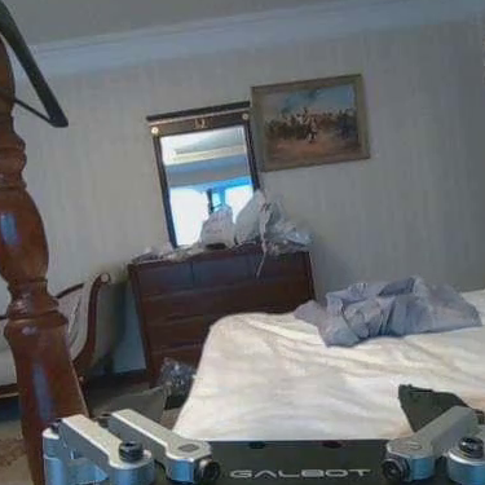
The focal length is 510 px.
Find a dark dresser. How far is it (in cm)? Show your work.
Pixel: (184, 295)
Edge pixels: (140, 324), (313, 292)
Apparent span = sqrt((313 - 140)^2 + (324 - 292)^2) = 176 px
Actual span: about 113.3 cm
Distance from the camera = focal length * actual span / apparent span = 510 * 113.3 / 176 = 328.3 cm
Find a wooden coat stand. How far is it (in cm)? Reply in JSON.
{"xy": [35, 330], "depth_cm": 72.7}
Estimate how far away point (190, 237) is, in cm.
372.2
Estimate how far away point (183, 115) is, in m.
3.64
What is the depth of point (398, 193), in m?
3.81
